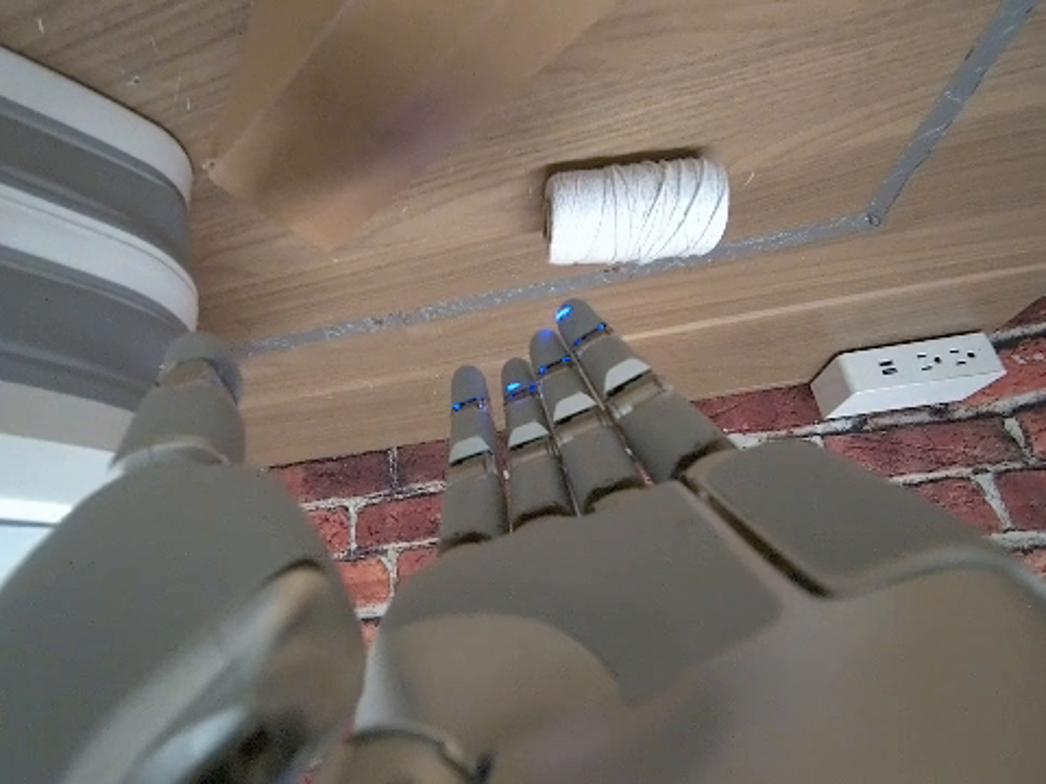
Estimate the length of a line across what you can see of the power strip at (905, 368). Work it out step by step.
Actual span ≈ 6.3 cm
Opposite edges: (902, 345), (911, 406)
Span in pixels = √((911 - 902)² + (406 - 345)²) = 62 px
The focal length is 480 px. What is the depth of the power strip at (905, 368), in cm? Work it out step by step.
Distance = focal length × actual span / span in pixels = 480 × 6.3 / 62 = 48.8 cm
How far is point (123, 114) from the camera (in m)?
0.238
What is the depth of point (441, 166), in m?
0.288
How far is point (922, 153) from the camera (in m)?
0.306
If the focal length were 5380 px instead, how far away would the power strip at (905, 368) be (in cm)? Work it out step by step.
Distance = focal length × actual span / span in pixels = 5380 × 6.3 / 62 = 546.7 cm
